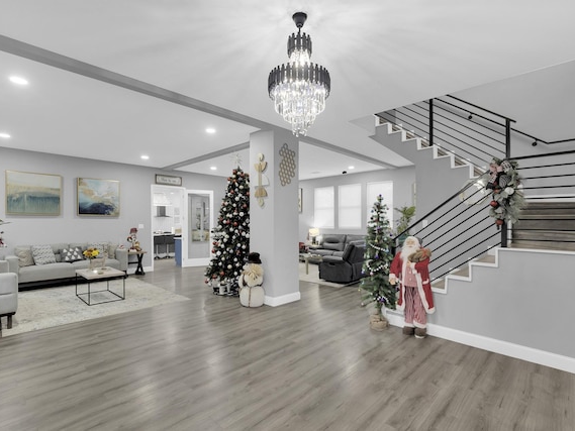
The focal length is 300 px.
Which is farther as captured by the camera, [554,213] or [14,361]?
[554,213]

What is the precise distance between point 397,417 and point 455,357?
127 cm

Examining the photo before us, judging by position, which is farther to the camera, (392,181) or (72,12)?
(392,181)

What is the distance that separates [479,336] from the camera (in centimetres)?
319

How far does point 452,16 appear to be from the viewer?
2201mm

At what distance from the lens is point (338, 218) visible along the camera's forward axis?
1024cm

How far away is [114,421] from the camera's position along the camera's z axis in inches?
82.0

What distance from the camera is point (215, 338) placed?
3509 mm

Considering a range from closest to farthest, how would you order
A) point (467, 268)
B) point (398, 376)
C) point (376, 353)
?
point (398, 376), point (376, 353), point (467, 268)

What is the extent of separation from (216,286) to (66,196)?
4393 millimetres

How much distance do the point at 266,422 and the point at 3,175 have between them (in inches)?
292

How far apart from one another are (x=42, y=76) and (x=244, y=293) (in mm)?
3689

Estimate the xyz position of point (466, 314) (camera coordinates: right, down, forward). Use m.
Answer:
(2.03, 1.12, 3.30)

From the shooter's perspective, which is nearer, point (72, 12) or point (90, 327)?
point (72, 12)

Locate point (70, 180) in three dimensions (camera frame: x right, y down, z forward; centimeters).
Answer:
(-510, -83, 703)

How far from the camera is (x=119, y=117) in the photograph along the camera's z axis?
4494mm

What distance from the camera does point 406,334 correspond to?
356 centimetres

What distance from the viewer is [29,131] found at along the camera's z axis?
516 cm

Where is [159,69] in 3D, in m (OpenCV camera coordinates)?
(-1.29, -1.48, 3.01)

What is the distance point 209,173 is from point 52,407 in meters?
7.65

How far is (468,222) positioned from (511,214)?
1722 mm

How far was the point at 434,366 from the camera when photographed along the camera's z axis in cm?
279

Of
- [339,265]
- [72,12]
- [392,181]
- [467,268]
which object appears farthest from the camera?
[392,181]
